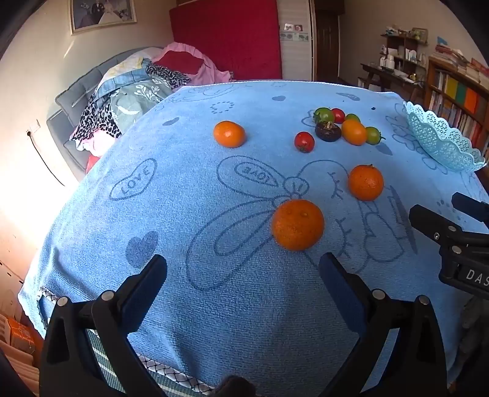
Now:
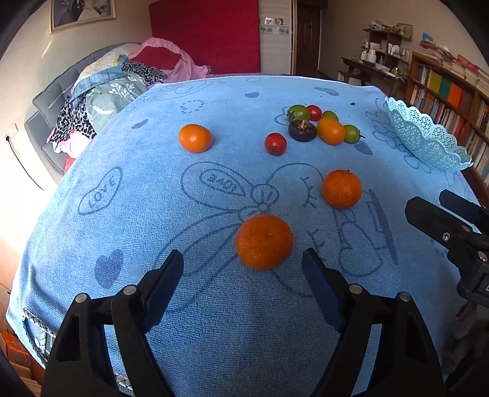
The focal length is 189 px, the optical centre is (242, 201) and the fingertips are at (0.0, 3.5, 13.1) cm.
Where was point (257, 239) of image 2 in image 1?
[294, 219]
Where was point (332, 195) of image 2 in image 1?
[357, 187]
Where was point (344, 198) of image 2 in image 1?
[368, 189]
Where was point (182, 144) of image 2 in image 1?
[217, 139]
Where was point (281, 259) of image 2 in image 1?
[314, 240]
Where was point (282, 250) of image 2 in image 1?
[315, 231]
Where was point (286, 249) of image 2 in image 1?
[319, 231]
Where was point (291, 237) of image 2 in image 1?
[323, 221]
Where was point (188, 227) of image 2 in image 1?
[225, 212]
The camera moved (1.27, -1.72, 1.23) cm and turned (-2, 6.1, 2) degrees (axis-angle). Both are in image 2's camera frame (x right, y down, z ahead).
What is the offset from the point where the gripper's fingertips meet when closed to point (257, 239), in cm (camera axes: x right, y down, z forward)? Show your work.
Same point in image 1: (294, 219)
Lens distortion: small
Corrected for the turn = (294, 219) rotated by (2, -6.1, -2) degrees = (273, 211)
Shift in y = 211 - 239 = -28 px
Pixels from centre = 211 - 201 = 10 px
Depth = (focal length * move down - pixels from centre * move ahead) / shift = (189 * (-1.72) - 10 * 1.23) / (-28) = (-325.08 - 12.3) / (-28) = -337.38 / (-28) = 12.0 cm
Right of the camera = (x - centre x) * depth / focal length = (257 - 242) * 12.0 / 189 = 1.0 cm
Down from the camera = (y - centre y) * depth / focal length = (239 - 201) * 12.0 / 189 = 2.4 cm
From the fingertips = (right, down, depth) - fingertips = (1.0, 2.4, 12.0) - (0.0, 3.5, 13.1) = (1.0, -1.1, -1.1) cm
If I closed now, would that point be between the fingertips? maybe
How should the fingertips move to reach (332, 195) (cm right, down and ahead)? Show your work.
Same point in image 1: (357, 187)
Lens distortion: too large to triangulate
Depth by eye: about 15.2 cm
Right of the camera: about 7.9 cm
Down from the camera: about -0.6 cm
From the fingertips = (right, down, depth) - fingertips = (7.9, -0.6, 15.2) - (0.0, 3.5, 13.1) = (7.9, -4.1, 2.1) cm
If I closed now, would that point be between the fingertips? no
